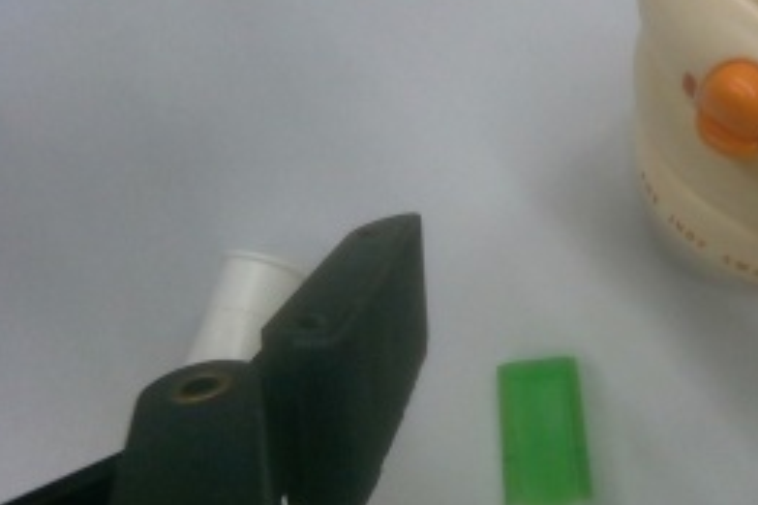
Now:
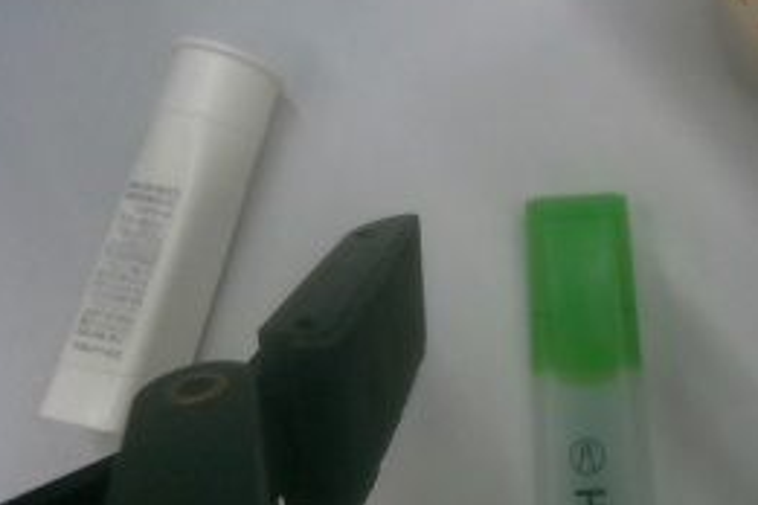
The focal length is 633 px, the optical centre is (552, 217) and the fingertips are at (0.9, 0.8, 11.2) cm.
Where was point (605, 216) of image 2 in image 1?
[559, 375]
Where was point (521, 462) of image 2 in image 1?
out of view
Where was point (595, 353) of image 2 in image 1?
[554, 487]
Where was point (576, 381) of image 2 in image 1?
out of view
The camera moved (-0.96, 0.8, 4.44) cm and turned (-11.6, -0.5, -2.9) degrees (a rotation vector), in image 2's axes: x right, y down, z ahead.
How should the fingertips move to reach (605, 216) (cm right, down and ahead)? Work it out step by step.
Same point in image 1: (559, 375)
Lens distortion: small
Corrected for the turn = (559, 375) rotated by (11.6, 0.5, 2.9) degrees = (560, 244)
Shift in x = 560 − 605 = -45 px
Pixels from centre = 560 − 552 = 8 px
Depth = (focal length × move right − pixels from centre × move ahead) ÷ shift = (633 × (-0.96) − 8 × 4.44) ÷ (-45) = (-607.68 − 35.52) ÷ (-45) = -643.2 ÷ (-45) = 14.3 cm
Right of the camera = (x − centre x) × depth ÷ focal length = (605 − 552) × 14.3 ÷ 633 = 1.2 cm
Down from the camera = (y − centre y) × depth ÷ focal length = (216 − 217) × 14.3 ÷ 633 = 0.0 cm
Offset = (right, down, depth) − fingertips = (1.2, 0.0, 14.3) − (0.9, 0.8, 11.2) = (0.3, -0.8, 3.1) cm
Would the fingertips close on that exact spot? no
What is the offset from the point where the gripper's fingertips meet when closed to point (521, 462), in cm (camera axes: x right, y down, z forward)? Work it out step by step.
Same point in image 1: out of view, so can't triangulate
Estimated depth ≈ 13.9 cm
Right of the camera = (x − centre x) × depth ÷ focal length = (521 − 552) × 13.9 ÷ 633 = -0.7 cm
Down from the camera = (y − centre y) × depth ÷ focal length = (462 − 217) × 13.9 ÷ 633 = 5.4 cm
Offset = (right, down, depth) − fingertips = (-0.7, 5.4, 13.9) − (0.9, 0.8, 11.2) = (-1.6, 4.6, 2.7) cm
Would the fingertips close on that exact spot? no
